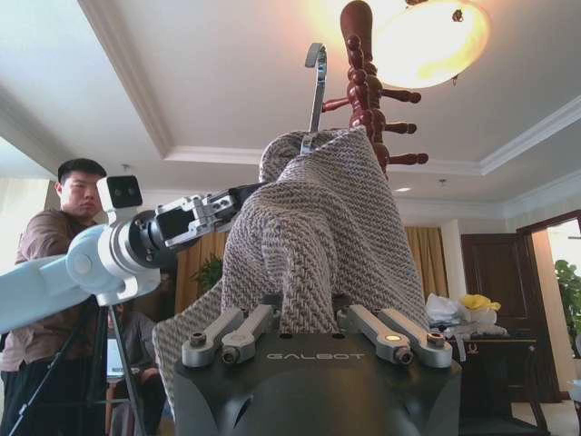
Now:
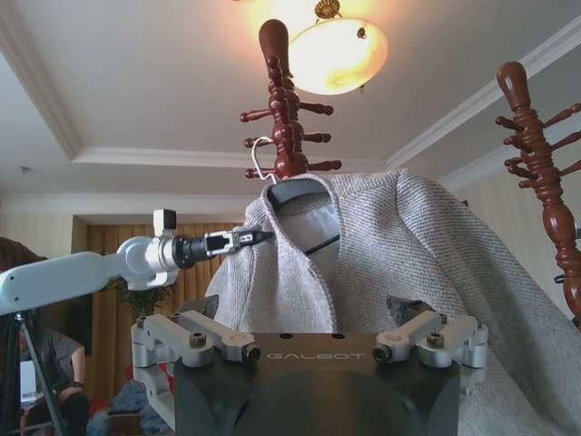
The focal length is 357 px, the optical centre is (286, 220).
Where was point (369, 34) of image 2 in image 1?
[467, 17]
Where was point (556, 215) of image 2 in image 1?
out of view
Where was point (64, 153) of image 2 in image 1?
[158, 150]
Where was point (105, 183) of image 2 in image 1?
[192, 180]
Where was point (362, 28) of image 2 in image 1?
[459, 10]
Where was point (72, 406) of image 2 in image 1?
[151, 386]
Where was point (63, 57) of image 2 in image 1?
[158, 61]
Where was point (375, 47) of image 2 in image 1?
[473, 31]
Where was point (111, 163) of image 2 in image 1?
[197, 161]
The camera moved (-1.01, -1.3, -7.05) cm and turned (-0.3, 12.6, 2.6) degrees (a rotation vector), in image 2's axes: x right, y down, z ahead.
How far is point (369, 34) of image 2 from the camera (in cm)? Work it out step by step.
Same point in image 1: (467, 17)
Lens distortion: small
With the camera's turn undone = (467, 17) rotated by (0.3, -12.6, -2.6) degrees = (369, 25)
Disparity in y = 25 − 34 = -9 px, too small to triangulate
Depth by eye ≈ 170.8 cm
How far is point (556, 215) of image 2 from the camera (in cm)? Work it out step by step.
Same point in image 1: out of view, so can't triangulate
Depth by eye ≈ 115.2 cm
